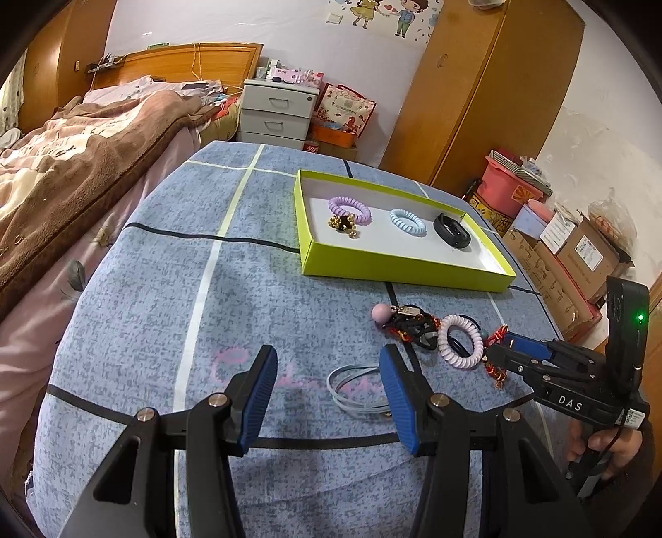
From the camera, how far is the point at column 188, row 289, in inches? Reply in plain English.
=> 6.5 inches, roughly.
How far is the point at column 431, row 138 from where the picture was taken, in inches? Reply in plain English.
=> Depth: 42.1 inches.
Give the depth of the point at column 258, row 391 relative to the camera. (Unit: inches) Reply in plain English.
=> Close to 3.3 inches.
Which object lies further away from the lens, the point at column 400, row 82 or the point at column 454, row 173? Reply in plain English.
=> The point at column 400, row 82 sits farther back.
